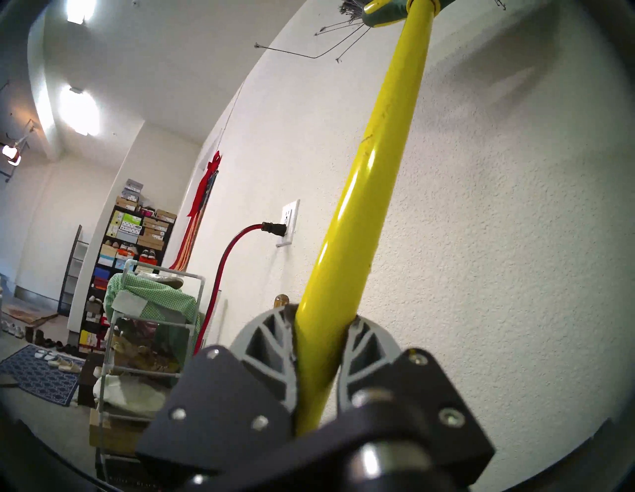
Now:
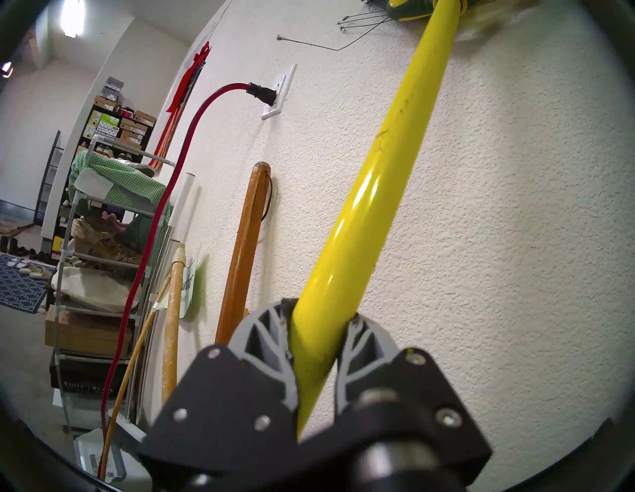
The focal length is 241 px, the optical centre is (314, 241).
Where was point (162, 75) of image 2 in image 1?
[178, 175]
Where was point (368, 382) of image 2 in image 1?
on the gripper
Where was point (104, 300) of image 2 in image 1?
[143, 406]
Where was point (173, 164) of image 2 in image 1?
[200, 277]
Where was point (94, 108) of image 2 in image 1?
[116, 209]
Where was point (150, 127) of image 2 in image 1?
[171, 224]
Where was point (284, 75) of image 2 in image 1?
[290, 209]
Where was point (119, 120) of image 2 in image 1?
[141, 219]
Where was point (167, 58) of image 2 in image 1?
[181, 159]
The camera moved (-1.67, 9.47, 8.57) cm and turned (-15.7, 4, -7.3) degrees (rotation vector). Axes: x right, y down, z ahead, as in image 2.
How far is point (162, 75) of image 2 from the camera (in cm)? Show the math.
In image 1: (178, 175)
Lens distortion: too large to triangulate
Depth ≈ 264.5 cm
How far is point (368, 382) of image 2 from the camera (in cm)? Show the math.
In image 1: it moves with the camera, so can't triangulate
Depth ≈ 6.8 cm
